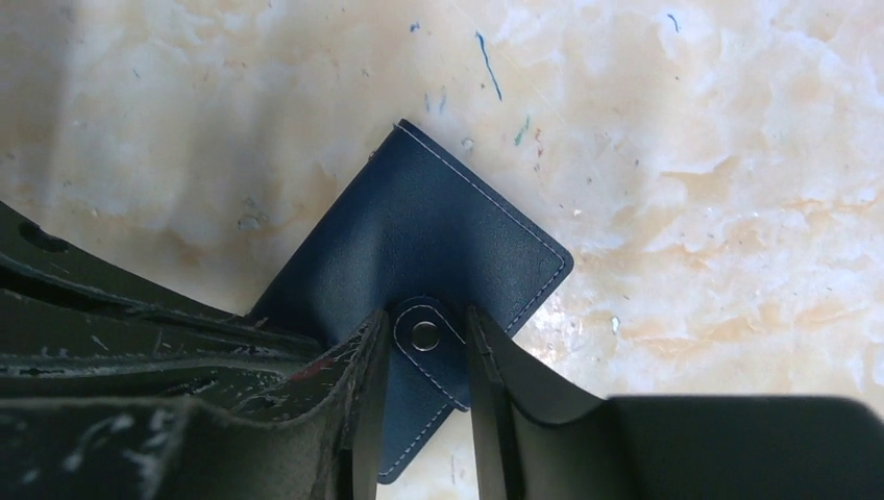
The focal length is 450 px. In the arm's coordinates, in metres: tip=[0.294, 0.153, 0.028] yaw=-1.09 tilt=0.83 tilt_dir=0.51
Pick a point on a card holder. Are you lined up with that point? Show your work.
Card holder: pixel (421, 247)
Where the gripper would land if lowered vertically: (430, 313)
Gap right in the picture ≈ -0.003 m
Gap up in the picture ≈ 0.022 m
Picture right, in the arm's axes = (cos(yaw), sin(yaw)) = (cos(-1.09), sin(-1.09)) = (0.462, -0.887)
Picture up, in the arm's axes = (-sin(yaw), cos(yaw)) = (0.887, 0.462)
Move = gap right × picture right + gap up × picture up = -0.003 × (0.462, -0.887) + 0.022 × (0.887, 0.462) = (0.018, 0.013) m
Target = tip + move = (0.294, 0.153) + (0.018, 0.013) = (0.312, 0.166) m
Distance to move = √(0.018² + 0.013²) = 0.022 m
Lined up (within 0.02 m)? 0.022 ≥ 0.02, so no
